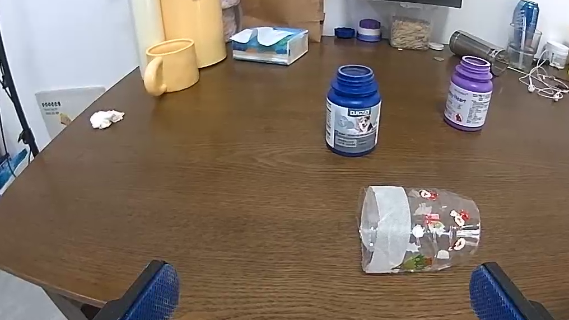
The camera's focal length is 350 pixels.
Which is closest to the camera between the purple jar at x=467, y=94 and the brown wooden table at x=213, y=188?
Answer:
The brown wooden table sits closer.
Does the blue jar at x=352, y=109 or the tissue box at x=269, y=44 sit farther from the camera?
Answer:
Looks like the tissue box.
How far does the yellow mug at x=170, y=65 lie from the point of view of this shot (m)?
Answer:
0.540 metres or so.
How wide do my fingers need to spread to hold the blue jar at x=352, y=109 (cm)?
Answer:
6.1 centimetres or so.
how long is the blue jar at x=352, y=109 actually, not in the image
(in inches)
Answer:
About 4.3 inches.
